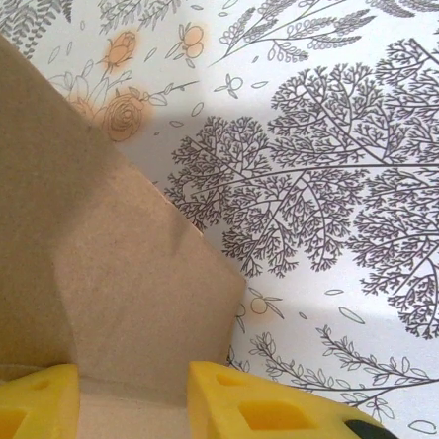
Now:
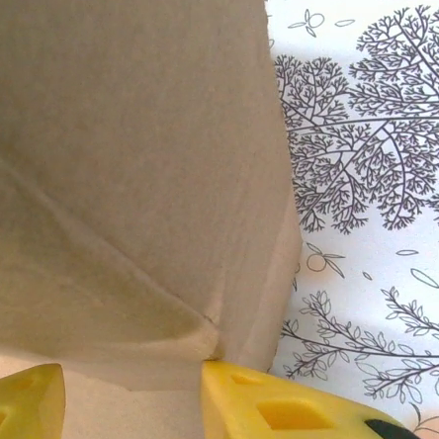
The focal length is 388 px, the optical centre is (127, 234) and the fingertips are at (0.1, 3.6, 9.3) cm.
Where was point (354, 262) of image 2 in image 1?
[290, 303]
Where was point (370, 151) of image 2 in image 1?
[293, 200]
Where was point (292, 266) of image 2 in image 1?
[235, 306]
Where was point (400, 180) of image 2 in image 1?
[321, 225]
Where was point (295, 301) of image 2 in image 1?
[244, 342]
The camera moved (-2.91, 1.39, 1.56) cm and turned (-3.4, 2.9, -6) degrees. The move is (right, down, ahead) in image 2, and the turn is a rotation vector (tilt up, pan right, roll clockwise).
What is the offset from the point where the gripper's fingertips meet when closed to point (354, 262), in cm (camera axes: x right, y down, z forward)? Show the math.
In image 1: (290, 303)
Lens distortion: small
Without the rotation = (290, 303) rotated by (3.4, -2.9, 6) degrees = (259, 294)
Disparity in x = 259 - 354 = -95 px
Pixels from centre = 259 - 127 = 132 px
Depth = (focal length * move right - pixels from centre * move ahead) / disparity = (388 * (-2.91) - 132 * 1.56) / (-95) = (-1129.08 - 205.92) / (-95) = -1335 / (-95) = 14.1 cm
Right of the camera ≈ 8.4 cm
Down from the camera ≈ 1.0 cm
From the fingertips = (right, down, depth) - fingertips = (8.4, 1.0, 14.1) - (0.1, 3.6, 9.3) = (8.3, -2.6, 4.8) cm
Between the fingers? no
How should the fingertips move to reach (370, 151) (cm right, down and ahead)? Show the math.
In image 1: (293, 200)
Lens distortion: small
Without the rotation = (293, 200) rotated by (3.4, -2.9, 6) degrees = (275, 194)
Disparity in x = 275 - 370 = -95 px
Pixels from centre = 275 - 127 = 148 px
Depth = (focal length * move right - pixels from centre * move ahead) / disparity = (388 * (-2.91) - 148 * 1.56) / (-95) = (-1129.08 - 230.88) / (-95) = -1359.96 / (-95) = 14.3 cm
Right of the camera = (x - centre x) * depth / focal length = (370 - 127) * 14.3 / 388 = 9.0 cm
Down from the camera = (y - centre y) * depth / focal length = (151 - 234) * 14.3 / 388 = -3.1 cm
From the fingertips = (right, down, depth) - fingertips = (9.0, -3.1, 14.3) - (0.1, 3.6, 9.3) = (8.9, -6.7, 5.0) cm
Between the fingers? no
